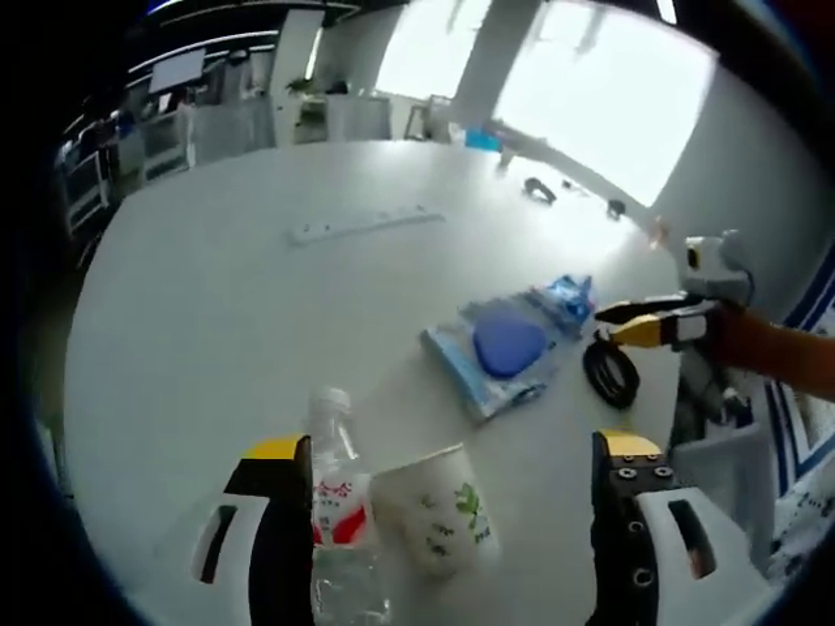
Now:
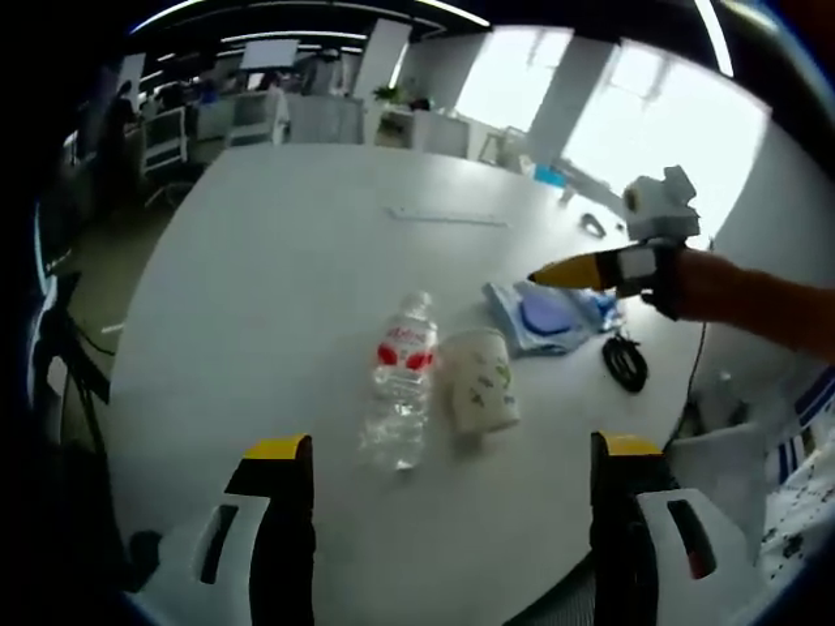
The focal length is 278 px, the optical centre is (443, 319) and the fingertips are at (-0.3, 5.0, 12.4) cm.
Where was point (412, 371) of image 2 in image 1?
[344, 544]
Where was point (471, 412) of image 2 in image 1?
[433, 560]
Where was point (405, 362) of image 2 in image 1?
[333, 536]
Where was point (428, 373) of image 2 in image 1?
[366, 530]
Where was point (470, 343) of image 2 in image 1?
[412, 481]
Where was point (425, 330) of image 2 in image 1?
[352, 475]
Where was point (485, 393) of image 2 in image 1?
[447, 541]
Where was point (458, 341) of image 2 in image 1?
[396, 478]
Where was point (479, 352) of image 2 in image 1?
[427, 494]
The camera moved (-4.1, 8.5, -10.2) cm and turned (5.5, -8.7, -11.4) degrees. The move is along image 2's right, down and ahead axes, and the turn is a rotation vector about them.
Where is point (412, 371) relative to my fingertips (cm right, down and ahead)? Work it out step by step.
Match in image 1: (344, 544)
Lens distortion: too large to triangulate
Estimated depth ≈ 20.9 cm
Right of the camera = (x - centre x) × depth / focal length = (412 - 443) × 20.9 / 278 = -2.3 cm
Down from the camera = (y - centre y) × depth / focal length = (371 - 319) × 20.9 / 278 = 3.9 cm
From the fingertips = (right, down, depth) - fingertips = (-2.3, 3.9, 20.9) - (-0.3, 5.0, 12.4) = (-2.0, -1.1, 8.5) cm
Would closing now pinch that exact spot? no
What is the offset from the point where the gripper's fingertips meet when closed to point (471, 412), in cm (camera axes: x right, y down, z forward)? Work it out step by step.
Match in image 1: (433, 560)
Lens distortion: too large to triangulate
Estimated depth ≈ 21.6 cm
Right of the camera ≈ 2.3 cm
Down from the camera ≈ 7.5 cm
From the fingertips = (right, down, depth) - fingertips = (2.3, 7.5, 21.6) - (-0.3, 5.0, 12.4) = (2.6, 2.5, 9.2) cm
Would closing now pinch that exact spot? no
